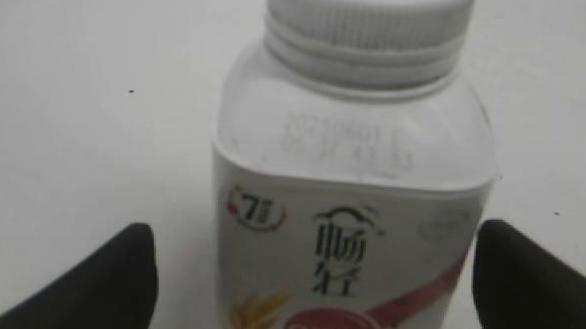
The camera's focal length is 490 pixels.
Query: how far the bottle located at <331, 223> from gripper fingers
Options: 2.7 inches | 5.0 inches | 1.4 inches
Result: 1.4 inches
